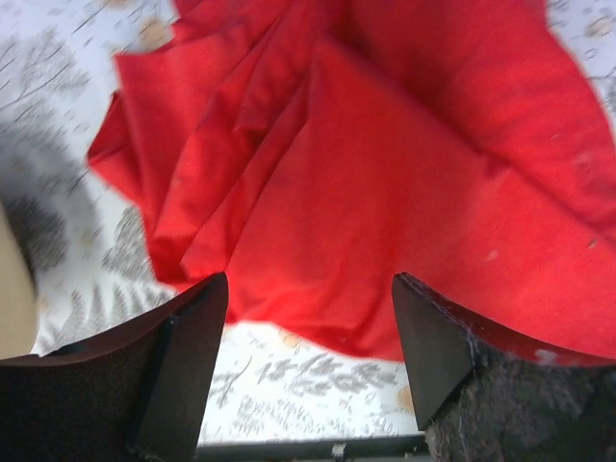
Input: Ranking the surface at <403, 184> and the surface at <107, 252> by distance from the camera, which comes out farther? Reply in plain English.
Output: The surface at <107, 252>.
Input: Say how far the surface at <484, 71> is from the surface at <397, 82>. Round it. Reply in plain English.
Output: Straight line: 4 cm.
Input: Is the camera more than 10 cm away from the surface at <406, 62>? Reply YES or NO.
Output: YES
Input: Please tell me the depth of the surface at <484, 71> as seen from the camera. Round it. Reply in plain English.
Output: I'd estimate 18 cm.
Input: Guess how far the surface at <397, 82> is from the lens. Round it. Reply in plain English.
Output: It's 19 cm away.
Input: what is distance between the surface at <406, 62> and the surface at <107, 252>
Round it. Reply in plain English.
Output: 25 cm or so.
